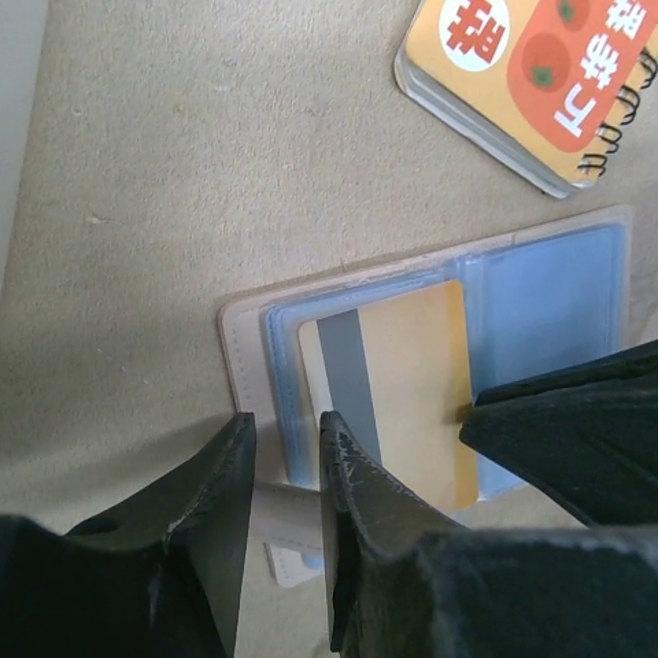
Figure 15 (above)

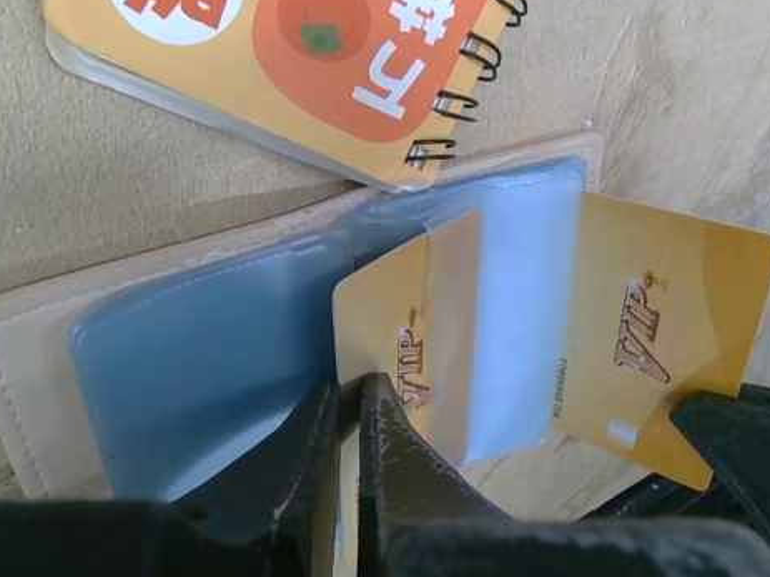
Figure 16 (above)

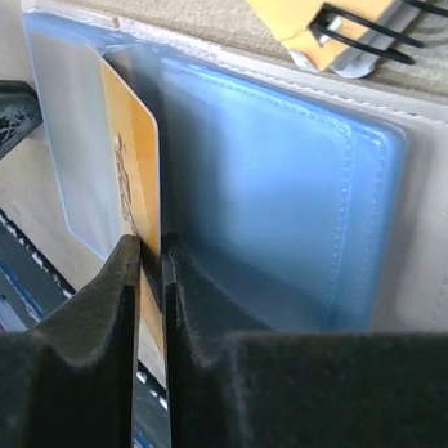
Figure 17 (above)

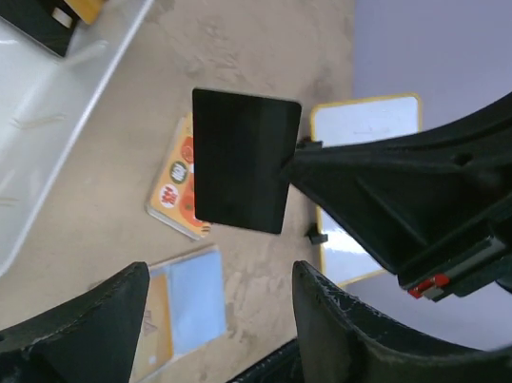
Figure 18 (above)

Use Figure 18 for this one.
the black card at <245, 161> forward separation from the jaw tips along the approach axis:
6.7 centimeters
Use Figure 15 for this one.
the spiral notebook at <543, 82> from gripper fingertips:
12.4 centimeters
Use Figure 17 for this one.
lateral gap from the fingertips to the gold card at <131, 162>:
Left: 0.5 centimeters
